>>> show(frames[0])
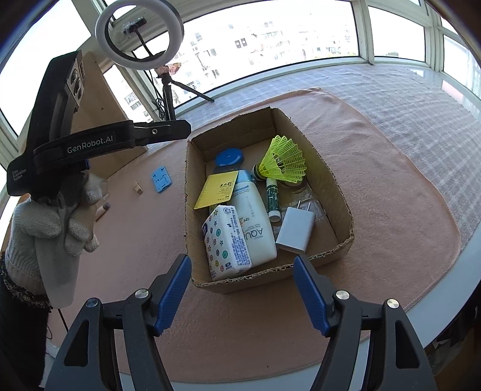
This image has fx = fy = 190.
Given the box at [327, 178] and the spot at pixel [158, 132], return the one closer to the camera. spot at pixel [158, 132]
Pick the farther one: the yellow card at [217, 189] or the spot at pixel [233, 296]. yellow card at [217, 189]
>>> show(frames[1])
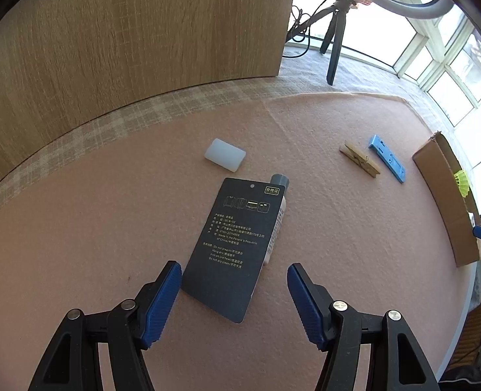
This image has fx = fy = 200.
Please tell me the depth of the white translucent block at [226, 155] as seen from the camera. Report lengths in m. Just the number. 0.159
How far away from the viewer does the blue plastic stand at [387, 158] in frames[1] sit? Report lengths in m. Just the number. 0.227
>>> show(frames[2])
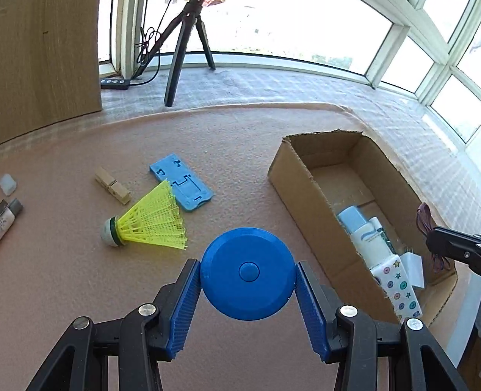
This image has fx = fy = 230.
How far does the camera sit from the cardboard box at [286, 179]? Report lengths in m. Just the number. 0.253
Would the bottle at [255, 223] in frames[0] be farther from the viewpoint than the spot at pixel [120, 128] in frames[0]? yes
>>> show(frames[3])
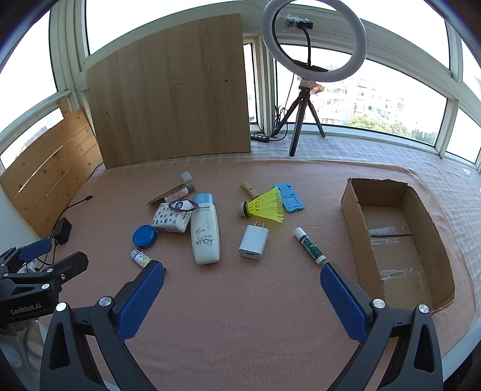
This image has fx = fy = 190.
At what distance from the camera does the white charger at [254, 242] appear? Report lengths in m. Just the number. 0.270
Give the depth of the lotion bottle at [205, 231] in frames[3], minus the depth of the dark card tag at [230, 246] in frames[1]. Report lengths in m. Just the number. 0.159
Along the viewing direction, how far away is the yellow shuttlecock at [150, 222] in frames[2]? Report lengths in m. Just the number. 0.181
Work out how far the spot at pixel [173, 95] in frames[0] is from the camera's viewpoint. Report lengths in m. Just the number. 0.531
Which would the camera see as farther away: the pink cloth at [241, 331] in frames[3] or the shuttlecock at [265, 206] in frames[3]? shuttlecock
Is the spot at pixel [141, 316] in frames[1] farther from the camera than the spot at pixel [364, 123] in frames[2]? no
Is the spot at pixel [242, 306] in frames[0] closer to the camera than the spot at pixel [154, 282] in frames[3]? no
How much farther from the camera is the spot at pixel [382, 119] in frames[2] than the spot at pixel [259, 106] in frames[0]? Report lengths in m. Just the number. 0.152
